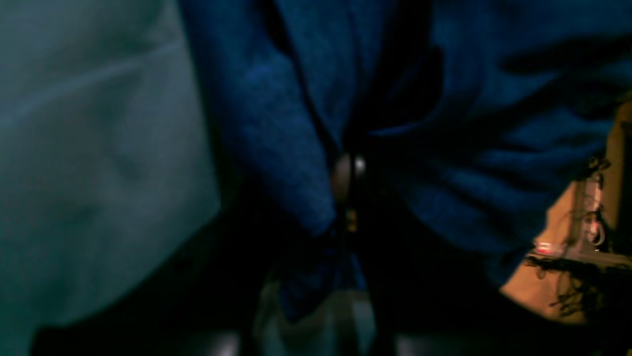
1. what depth is the spot at (10, 228) at
I need it in centimetres. A rough figure will do. Tell me briefly.
Depth: 9cm.
2. Camera-to-spot at (10, 219) range? I need it in centimetres. A rough figure will do. Tell me briefly.
Approximately 9cm.
3. Roughly how far is the spot at (54, 74) from the spot at (10, 219) in the actual scene? I need it in centimetres. A rough figure will do. Tell me briefly.
I get 5cm.
4. Does the spot at (54, 74) sit beyond the 5cm mark from the camera?
yes
5. Work out how far the spot at (10, 94) is from the camera's viewpoint. I need it in centimetres. A rough figure will do. Tell me briefly.
Estimated at 8cm.
6. How far would I have to move to get from the spot at (10, 94) to the spot at (10, 228) in a straight line? I need it in centimetres. A rough figure will do. Tell me briefly.
Estimated: 4cm.
